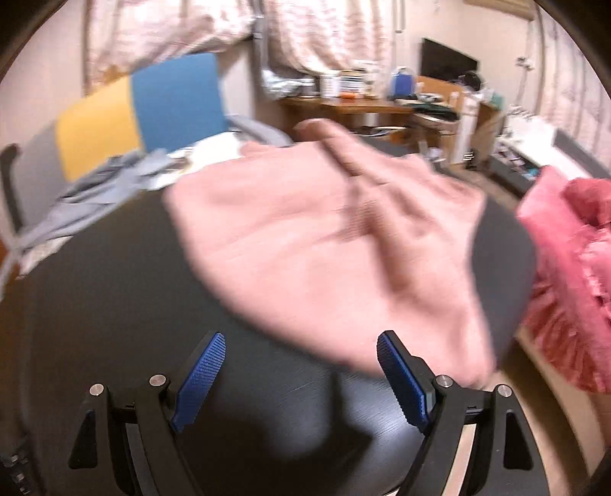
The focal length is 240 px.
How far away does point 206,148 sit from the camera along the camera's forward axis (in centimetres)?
69.4

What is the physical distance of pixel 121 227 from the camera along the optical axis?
12.51 inches

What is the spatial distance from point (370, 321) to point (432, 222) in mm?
128

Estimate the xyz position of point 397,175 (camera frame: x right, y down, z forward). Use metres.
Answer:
(0.133, -0.124, 0.288)

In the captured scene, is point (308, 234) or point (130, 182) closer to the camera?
point (308, 234)

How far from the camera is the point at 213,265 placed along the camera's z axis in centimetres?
22.0

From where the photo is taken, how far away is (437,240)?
193 millimetres

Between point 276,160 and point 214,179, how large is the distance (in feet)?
0.325

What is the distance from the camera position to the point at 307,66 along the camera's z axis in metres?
0.843

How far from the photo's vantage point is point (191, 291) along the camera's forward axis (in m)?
0.225

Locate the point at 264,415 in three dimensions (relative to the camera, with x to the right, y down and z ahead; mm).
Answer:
(-26, 109, 145)

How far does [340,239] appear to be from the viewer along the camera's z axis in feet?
0.751

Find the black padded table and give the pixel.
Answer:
(96, 305)

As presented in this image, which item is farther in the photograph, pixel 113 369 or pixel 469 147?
pixel 469 147

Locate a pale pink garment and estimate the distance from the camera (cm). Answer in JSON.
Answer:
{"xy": [325, 248], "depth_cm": 21.9}

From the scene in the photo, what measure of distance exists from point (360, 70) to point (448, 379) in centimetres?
136.5

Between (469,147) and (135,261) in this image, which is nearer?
(135,261)

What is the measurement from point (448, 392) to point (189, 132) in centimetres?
101.3

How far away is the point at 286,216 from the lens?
0.860ft

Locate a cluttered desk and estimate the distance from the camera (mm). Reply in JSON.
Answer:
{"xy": [382, 107], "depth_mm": 845}

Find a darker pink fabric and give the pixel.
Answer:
(573,286)
